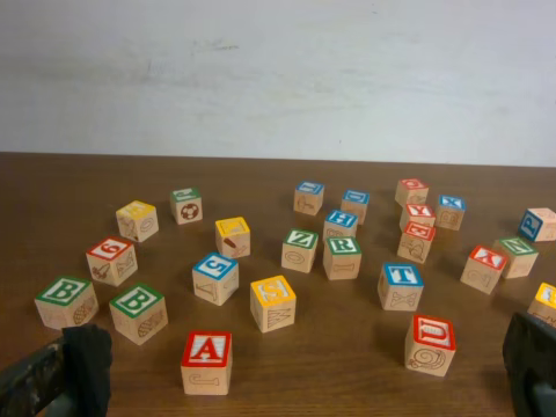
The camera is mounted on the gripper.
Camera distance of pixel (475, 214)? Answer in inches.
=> 19.3 inches
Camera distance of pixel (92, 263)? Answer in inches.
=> 13.7 inches
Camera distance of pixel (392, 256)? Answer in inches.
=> 16.0 inches
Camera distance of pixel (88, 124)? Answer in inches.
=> 23.2 inches
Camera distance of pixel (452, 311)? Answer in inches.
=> 13.3 inches
